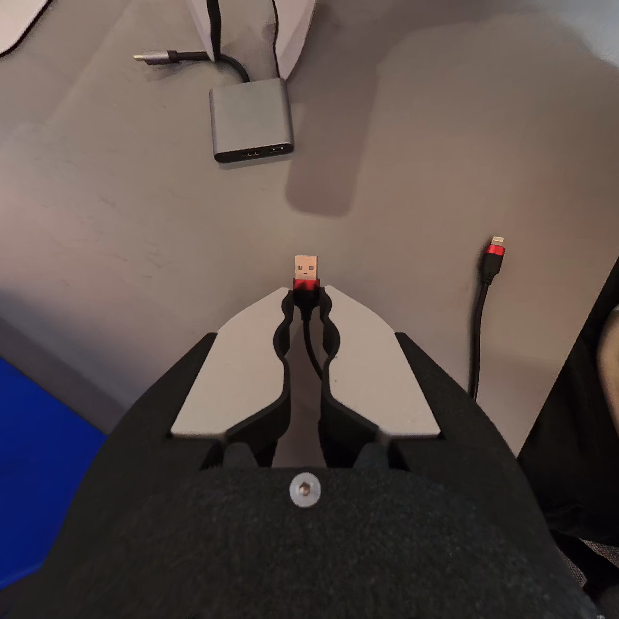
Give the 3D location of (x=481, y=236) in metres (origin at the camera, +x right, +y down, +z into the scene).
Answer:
(0.115, -0.049, 0.175)

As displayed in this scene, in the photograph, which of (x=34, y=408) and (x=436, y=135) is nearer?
(x=34, y=408)

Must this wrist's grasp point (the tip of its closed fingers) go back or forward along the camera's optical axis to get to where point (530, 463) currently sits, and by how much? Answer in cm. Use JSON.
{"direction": "forward", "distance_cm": 13.5}

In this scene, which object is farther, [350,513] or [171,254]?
[171,254]

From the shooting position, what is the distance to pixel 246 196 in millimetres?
190

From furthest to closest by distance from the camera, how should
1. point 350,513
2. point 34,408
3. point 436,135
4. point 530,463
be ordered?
point 530,463 > point 436,135 > point 34,408 > point 350,513

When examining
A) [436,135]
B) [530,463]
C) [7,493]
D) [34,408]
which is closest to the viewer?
[7,493]

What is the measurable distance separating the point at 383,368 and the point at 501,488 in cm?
3.6

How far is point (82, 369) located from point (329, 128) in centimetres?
24.8

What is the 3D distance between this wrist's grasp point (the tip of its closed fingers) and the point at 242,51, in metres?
0.211

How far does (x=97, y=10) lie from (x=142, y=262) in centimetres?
22.9

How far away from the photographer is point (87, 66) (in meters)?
0.214

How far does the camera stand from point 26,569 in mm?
87

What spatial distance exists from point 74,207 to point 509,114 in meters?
0.326

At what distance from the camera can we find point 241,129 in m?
0.188

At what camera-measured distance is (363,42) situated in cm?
19.9

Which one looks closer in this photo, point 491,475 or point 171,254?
point 491,475

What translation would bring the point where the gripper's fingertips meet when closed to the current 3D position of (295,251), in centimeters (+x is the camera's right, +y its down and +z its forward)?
(-0.9, -3.1, 3.9)

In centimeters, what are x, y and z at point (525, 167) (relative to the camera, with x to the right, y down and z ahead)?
(14.8, -9.7, 17.8)

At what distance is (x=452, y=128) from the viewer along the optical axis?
18.5 centimetres

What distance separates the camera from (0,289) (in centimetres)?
19.4

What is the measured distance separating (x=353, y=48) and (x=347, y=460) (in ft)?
0.974

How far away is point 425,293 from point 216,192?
0.166m

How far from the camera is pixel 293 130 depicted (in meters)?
0.194

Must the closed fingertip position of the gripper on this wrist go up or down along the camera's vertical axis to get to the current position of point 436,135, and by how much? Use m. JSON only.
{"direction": "up", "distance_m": 0.115}

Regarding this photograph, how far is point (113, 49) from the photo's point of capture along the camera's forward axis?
21.4 cm

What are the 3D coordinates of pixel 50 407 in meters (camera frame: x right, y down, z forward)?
(-0.164, 0.062, 0.164)
